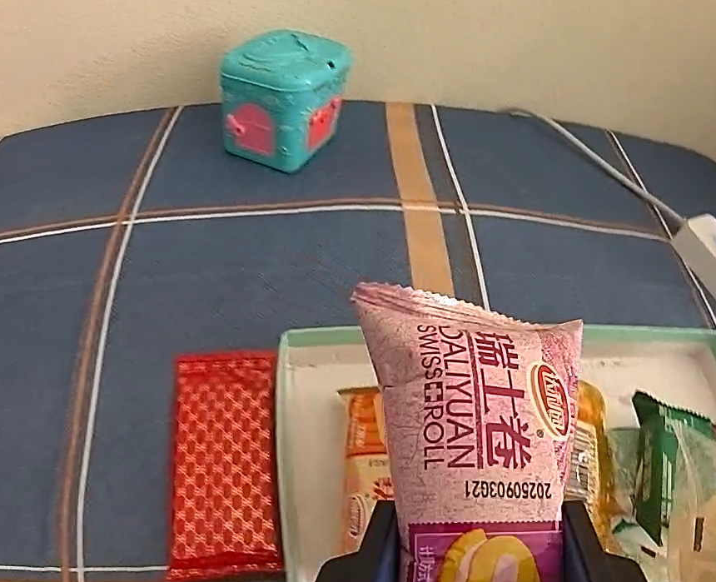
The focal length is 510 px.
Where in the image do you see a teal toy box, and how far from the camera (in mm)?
(286, 101), 329 mm

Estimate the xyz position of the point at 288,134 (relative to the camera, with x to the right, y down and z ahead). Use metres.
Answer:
(-0.053, -0.112, 0.353)

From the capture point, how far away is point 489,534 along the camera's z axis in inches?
3.54

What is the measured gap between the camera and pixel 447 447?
0.099 metres

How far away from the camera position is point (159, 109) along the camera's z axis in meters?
0.433

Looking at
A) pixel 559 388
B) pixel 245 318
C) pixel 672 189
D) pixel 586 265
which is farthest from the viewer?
pixel 672 189

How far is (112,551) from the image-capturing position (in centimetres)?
20.6

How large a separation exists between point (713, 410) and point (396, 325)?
0.291 metres

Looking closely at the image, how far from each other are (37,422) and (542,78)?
49.7 cm

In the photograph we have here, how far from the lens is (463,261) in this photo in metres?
0.333

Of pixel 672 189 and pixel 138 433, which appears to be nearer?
pixel 138 433

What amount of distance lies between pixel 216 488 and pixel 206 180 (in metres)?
0.231

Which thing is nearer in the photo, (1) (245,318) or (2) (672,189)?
(1) (245,318)

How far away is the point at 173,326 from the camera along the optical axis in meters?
0.284

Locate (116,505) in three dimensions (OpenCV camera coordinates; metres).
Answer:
(-0.126, 0.098, 0.220)

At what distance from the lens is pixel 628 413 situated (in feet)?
0.894

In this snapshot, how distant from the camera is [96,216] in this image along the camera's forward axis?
1.106 feet

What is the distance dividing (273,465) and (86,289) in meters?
0.173
